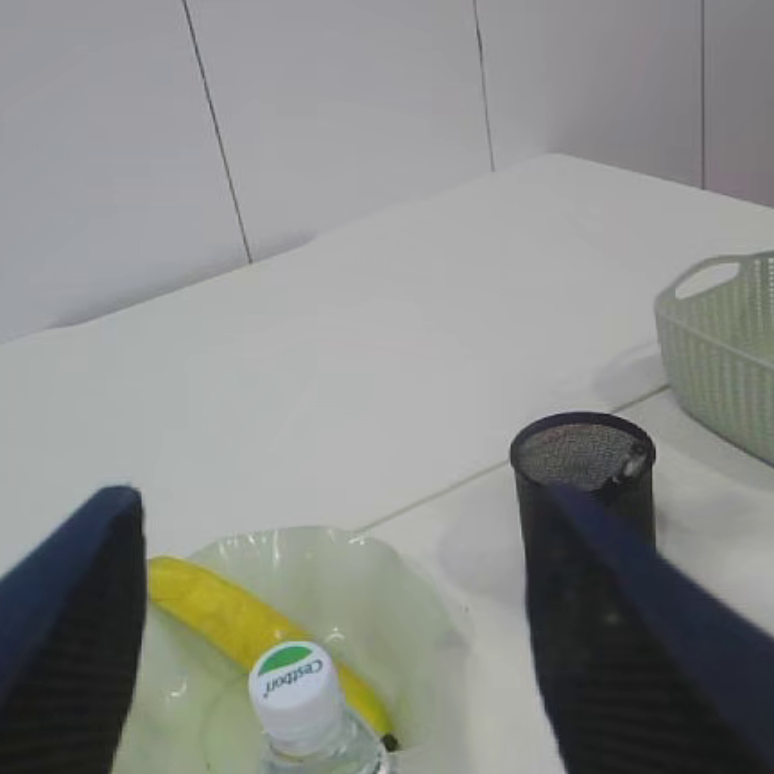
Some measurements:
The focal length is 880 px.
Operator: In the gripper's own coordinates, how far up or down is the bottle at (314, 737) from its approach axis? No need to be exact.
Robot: Roughly 18 cm down.
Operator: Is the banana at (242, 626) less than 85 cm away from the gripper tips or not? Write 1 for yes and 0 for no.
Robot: 1
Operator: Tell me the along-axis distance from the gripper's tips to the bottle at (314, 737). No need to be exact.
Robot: Looks like 14 cm.
